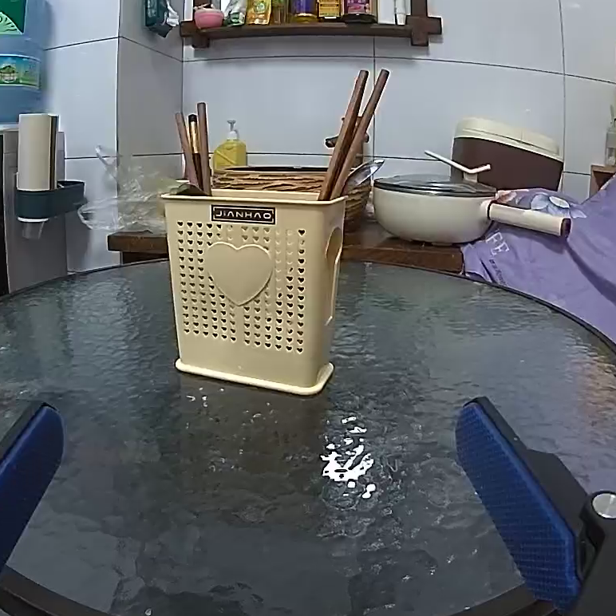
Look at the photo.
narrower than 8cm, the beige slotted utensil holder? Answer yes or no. No.
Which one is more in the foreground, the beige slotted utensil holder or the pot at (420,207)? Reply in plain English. I'd say the beige slotted utensil holder.
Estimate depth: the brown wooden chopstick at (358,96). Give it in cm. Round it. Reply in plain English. The camera is 40cm from the brown wooden chopstick at (358,96).
